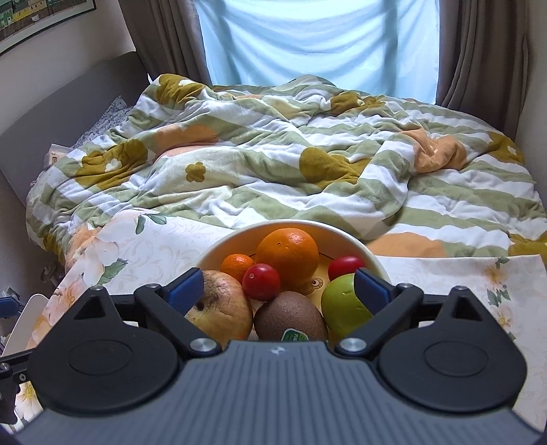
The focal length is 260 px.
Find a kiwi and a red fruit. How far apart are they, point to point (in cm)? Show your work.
Kiwi: pixel (289, 311), depth ≈ 18.4 cm
Red fruit: pixel (261, 283), depth ≈ 19.4 cm
Offset across the image ≈ 3.0 cm
Depth offset = 19.4 - 18.4 = 1.0 cm
Total distance = √(offset across the image² + depth offset²) = √(3.0² + 1.0²) = 3.2 cm
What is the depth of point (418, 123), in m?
0.766
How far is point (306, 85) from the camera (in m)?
1.023
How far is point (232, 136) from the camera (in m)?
0.830
